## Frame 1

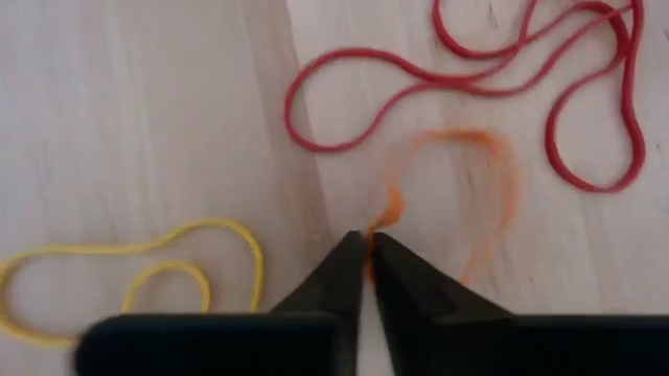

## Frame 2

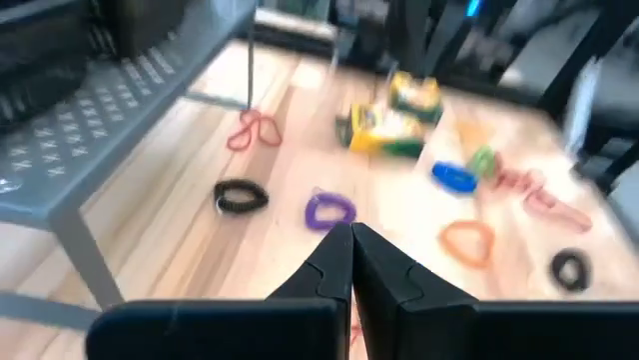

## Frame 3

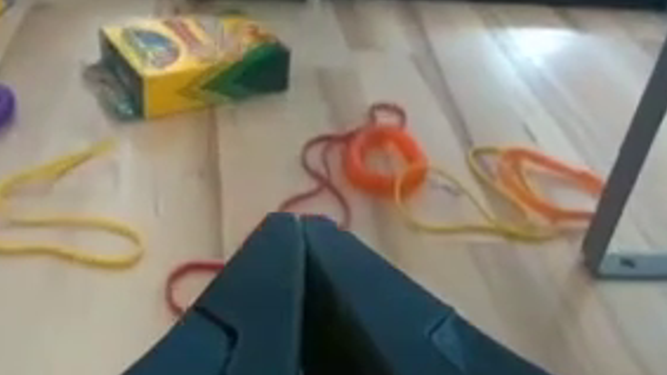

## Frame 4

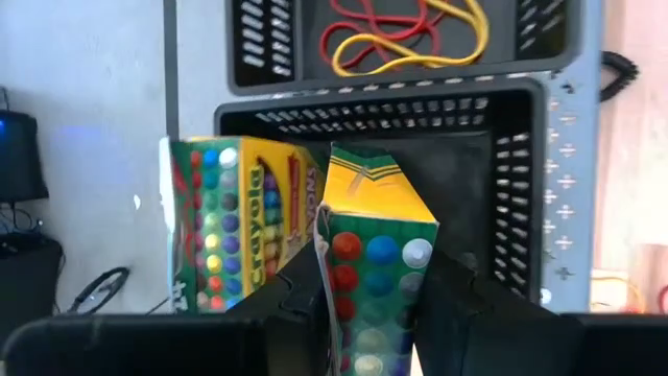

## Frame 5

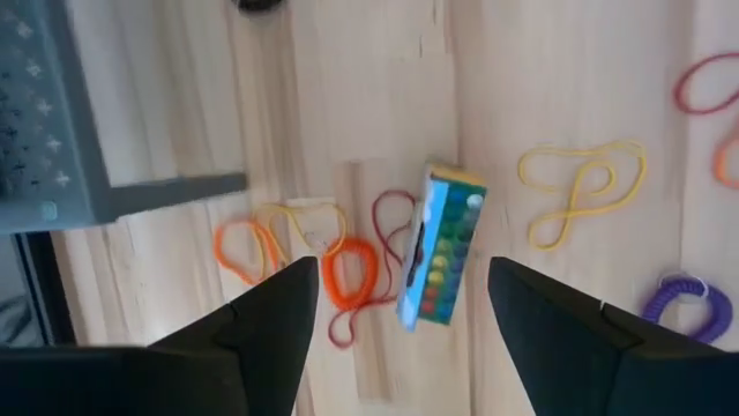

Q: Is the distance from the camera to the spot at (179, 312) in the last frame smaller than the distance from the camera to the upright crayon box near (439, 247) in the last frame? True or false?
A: false
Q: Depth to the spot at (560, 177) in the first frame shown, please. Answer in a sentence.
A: Relative to the camera, the spot at (560, 177) in the first frame shown sits at a depth of 4.7 inches.
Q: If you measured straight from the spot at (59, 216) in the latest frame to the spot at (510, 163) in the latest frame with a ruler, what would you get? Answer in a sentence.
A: The straight-line distance between the spot at (59, 216) in the latest frame and the spot at (510, 163) in the latest frame is 10.1 inches.
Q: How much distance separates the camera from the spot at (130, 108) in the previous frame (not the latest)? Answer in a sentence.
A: Relative to the camera, the spot at (130, 108) in the previous frame (not the latest) sits at a depth of 62.4 inches.
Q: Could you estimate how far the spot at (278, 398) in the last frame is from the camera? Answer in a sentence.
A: The estimated depth of the spot at (278, 398) in the last frame from the camera is 3.0 inches.
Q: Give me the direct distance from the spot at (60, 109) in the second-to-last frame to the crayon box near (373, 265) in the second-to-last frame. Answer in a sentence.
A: The distance separating the spot at (60, 109) in the second-to-last frame and the crayon box near (373, 265) in the second-to-last frame is roughly 89.3 inches.
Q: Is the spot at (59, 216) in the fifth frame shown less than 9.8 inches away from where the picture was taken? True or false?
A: true
